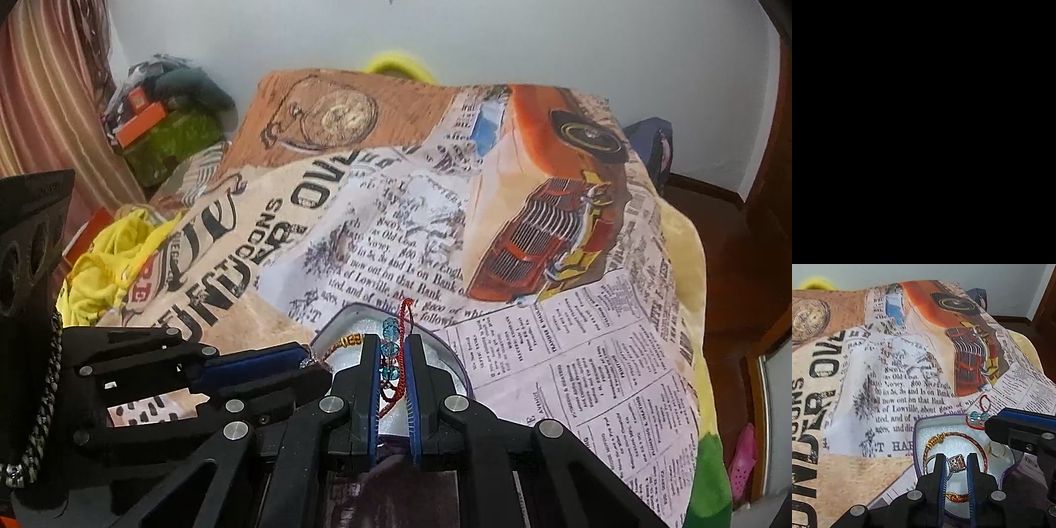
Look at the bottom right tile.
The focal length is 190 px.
[INFO] the blanket at (835, 399)/the spot at (954, 319) closer to camera: The blanket at (835, 399).
[INFO] depth of the heart-shaped jewelry box at (920, 429): 16.2 cm.
[INFO] the square stone at (957, 462) depth value: 14.8 cm.
[INFO] the spot at (864, 354) depth value: 21.2 cm.
[INFO] the spot at (911, 497) depth from viewpoint: 7.4 cm.
